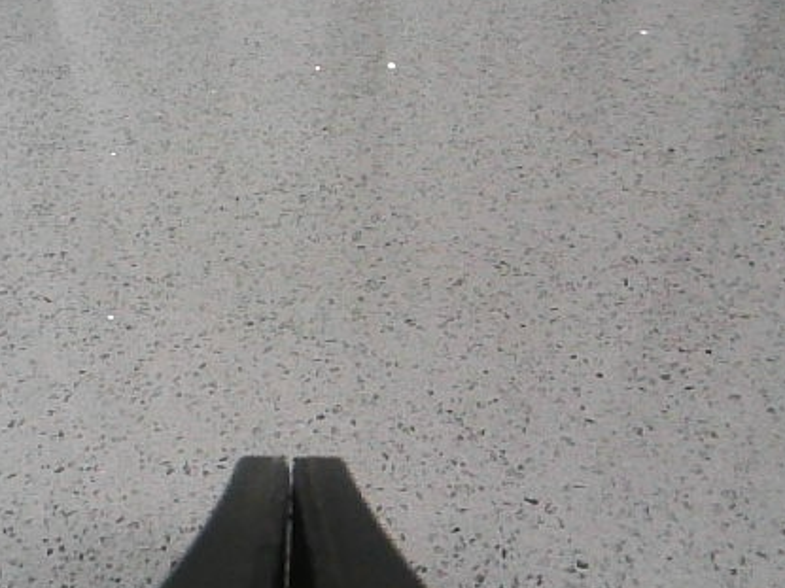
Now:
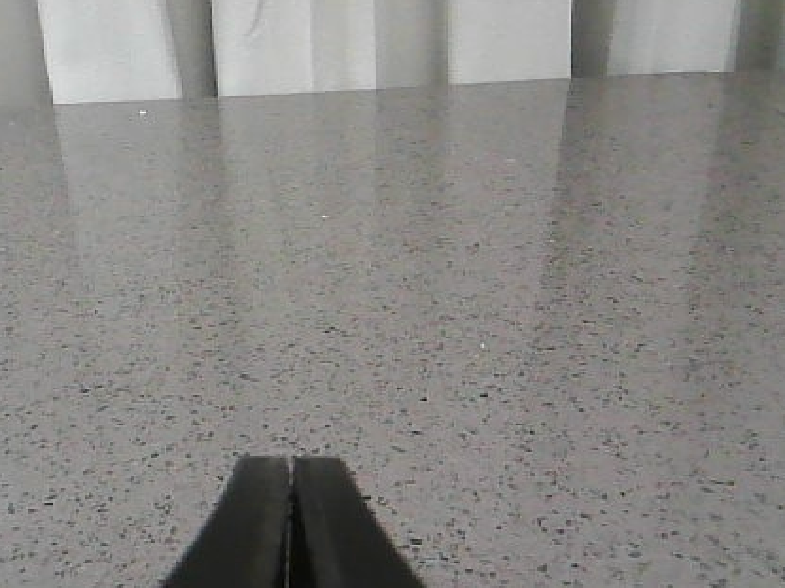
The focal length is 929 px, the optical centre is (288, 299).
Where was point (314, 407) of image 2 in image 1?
[483, 373]
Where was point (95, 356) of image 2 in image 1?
[258, 277]
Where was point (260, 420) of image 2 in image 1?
[424, 381]
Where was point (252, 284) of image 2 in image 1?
[419, 189]
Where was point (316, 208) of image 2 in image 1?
[491, 78]
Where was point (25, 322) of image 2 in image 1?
[187, 221]
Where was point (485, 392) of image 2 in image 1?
[665, 373]
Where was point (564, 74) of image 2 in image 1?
out of view
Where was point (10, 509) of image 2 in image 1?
[185, 468]
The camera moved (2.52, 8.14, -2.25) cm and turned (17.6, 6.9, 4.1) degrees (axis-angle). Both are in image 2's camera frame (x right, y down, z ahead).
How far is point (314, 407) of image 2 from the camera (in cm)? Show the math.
In image 1: (483, 373)
Lens distortion: small
Corrected for the turn = (483, 373) rotated by (-17.6, -6.9, -4.1) degrees = (393, 661)
Parallax in y = 661 − 407 = 254 px
Pixels from centre = 661 − 299 = 362 px
Depth = (focal length × move down − pixels from centre × move ahead) ÷ parallax = (929 × 8.14 − 362 × (-2.25)) ÷ 254 = (7562.06 − (-814.5)) ÷ 254 = 8376.56 ÷ 254 = 33.0 cm
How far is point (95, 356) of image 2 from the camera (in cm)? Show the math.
In image 1: (258, 277)
Lens distortion: small
Corrected for the turn = (258, 277) rotated by (-17.6, -6.9, -4.1) degrees = (150, 578)
Parallax in y = 578 − 356 = 222 px
Pixels from centre = 578 − 299 = 279 px
Depth = (focal length × move down − pixels from centre × move ahead) ÷ parallax = (929 × 8.14 − 279 × (-2.25)) ÷ 222 = (7562.06 − (-627.75)) ÷ 222 = 8189.81 ÷ 222 = 36.9 cm
